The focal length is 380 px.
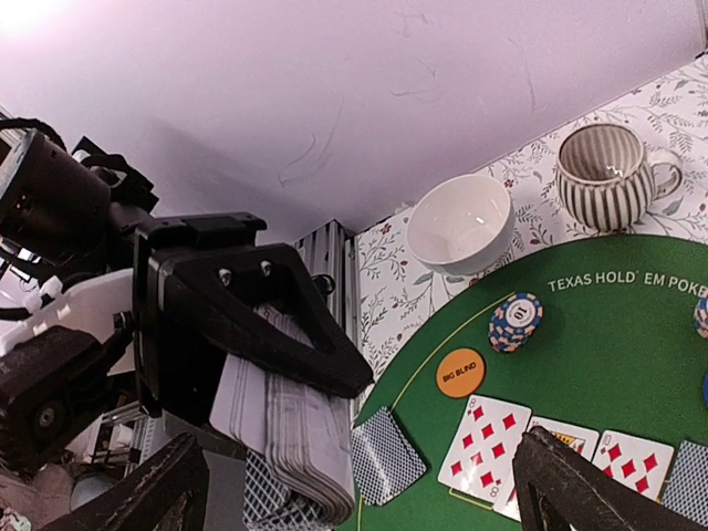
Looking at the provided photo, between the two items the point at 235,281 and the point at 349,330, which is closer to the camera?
the point at 235,281

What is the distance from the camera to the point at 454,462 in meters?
0.288

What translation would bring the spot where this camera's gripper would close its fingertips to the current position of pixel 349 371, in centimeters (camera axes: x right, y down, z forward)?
(-0.4, -1.7, 2.7)

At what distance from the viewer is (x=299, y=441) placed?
3.64 inches

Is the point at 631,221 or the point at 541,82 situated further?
the point at 541,82

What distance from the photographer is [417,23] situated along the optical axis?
1.313 feet

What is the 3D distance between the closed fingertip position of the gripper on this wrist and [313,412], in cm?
2.0

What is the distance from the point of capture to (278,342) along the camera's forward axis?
0.118 metres

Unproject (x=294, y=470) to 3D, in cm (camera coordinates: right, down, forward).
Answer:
(-1.5, 5.2, 8.4)

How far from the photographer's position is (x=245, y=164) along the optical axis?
0.551m

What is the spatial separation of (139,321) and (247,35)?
16.28 inches

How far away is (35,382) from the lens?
80 mm

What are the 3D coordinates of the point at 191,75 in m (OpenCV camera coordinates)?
(-0.225, -0.257, 0.442)

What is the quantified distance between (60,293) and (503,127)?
55.4 centimetres

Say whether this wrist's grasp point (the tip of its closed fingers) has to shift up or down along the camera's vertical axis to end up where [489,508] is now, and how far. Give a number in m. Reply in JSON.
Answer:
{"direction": "down", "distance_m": 0.145}

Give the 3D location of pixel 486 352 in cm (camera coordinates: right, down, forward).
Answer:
(12.3, 8.4, 33.5)

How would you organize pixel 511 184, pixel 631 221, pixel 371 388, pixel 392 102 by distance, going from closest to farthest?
pixel 631 221 → pixel 371 388 → pixel 511 184 → pixel 392 102

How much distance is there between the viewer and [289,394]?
0.362 feet

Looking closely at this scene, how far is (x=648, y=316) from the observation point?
0.817ft

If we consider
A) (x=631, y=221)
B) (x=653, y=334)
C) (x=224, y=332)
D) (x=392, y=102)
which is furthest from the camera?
(x=392, y=102)

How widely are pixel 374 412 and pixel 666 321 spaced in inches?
11.56

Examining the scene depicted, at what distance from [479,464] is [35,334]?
12.24 inches

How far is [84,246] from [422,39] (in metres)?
0.437

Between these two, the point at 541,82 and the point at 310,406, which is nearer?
the point at 310,406

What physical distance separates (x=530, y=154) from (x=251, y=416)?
1.528 ft

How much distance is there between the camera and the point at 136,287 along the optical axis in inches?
5.49

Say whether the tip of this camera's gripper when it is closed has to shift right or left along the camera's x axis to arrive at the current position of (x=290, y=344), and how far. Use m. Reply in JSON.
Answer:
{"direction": "left", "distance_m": 0.023}
